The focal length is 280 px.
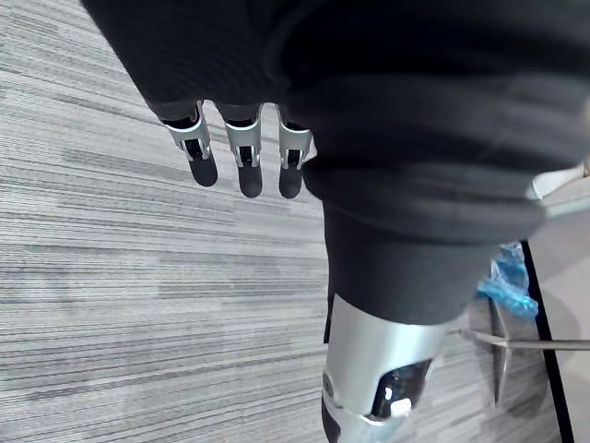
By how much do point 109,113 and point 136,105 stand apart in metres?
0.055

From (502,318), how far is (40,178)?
1.491 meters

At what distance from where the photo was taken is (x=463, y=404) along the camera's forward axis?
3.017 ft

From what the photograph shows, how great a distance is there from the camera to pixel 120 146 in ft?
1.715

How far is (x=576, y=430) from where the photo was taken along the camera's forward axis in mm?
1247

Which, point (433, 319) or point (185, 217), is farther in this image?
point (185, 217)

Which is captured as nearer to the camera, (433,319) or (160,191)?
(433,319)

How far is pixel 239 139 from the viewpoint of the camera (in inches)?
5.66

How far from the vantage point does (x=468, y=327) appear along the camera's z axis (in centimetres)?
104.7

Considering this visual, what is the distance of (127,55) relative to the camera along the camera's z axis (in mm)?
69

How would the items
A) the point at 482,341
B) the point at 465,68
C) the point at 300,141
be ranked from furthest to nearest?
the point at 482,341 > the point at 300,141 > the point at 465,68

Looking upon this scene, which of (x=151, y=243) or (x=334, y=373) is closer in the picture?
(x=334, y=373)

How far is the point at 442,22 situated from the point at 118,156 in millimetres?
607

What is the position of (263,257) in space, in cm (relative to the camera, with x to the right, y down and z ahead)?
(-8.9, 6.3, 63.5)

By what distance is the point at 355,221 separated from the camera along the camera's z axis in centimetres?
5.6

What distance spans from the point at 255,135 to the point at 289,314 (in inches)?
21.77

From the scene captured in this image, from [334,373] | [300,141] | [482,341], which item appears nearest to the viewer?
[334,373]

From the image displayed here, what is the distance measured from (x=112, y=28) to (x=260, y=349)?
602mm

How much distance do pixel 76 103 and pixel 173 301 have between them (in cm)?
39.6

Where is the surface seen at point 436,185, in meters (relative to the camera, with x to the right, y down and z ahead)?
(0.024, -0.008, 0.049)

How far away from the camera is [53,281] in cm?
42.9

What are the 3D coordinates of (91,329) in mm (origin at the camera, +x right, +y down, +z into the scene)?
(-333, 156, 441)

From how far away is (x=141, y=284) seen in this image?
0.493 meters
